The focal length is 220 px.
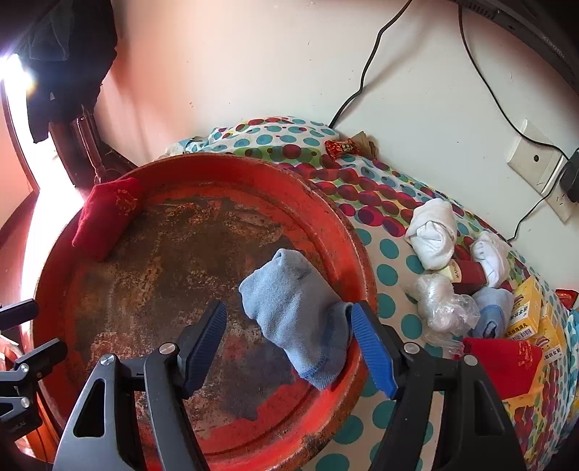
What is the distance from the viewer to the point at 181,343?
0.242ft

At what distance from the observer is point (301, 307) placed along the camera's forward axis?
12.9 centimetres

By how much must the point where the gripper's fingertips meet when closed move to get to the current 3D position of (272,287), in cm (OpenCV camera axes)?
(-1.1, -1.2, 0.6)

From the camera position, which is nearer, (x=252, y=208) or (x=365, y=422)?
(x=365, y=422)

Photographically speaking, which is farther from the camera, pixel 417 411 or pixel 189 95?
pixel 189 95

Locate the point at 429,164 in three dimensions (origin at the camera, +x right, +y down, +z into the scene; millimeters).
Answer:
(222, -129, 283)

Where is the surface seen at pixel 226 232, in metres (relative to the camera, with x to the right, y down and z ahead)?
(-0.060, -0.014, 0.212)

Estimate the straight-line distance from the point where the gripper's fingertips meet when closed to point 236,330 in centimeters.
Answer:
5.4

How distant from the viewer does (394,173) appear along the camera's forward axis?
308 mm

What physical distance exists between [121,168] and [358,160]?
1.634 m

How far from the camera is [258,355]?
144mm

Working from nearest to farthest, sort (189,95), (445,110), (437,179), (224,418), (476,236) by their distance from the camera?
(224,418)
(445,110)
(476,236)
(437,179)
(189,95)

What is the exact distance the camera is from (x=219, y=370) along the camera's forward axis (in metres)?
0.135

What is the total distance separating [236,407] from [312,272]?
0.108 meters

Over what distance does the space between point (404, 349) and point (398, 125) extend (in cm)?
32.9

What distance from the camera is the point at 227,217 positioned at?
0.224m

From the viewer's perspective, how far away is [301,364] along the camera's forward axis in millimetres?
118

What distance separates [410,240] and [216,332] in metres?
0.214

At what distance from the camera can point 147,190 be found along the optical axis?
0.757ft

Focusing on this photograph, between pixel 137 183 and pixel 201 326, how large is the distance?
0.206 meters

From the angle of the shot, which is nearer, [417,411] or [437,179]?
[417,411]

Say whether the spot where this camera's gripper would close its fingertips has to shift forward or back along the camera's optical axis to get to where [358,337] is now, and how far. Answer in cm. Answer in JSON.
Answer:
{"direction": "back", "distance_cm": 2.9}

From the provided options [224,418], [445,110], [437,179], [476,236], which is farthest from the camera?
[437,179]

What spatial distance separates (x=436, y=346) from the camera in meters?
0.150

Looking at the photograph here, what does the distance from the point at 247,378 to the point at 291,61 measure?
0.447 m

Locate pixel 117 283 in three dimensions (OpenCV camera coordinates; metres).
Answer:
(-0.162, 0.035, 0.164)

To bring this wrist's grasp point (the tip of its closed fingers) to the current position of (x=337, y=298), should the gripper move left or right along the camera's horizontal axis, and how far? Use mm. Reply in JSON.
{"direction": "right", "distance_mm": 33}
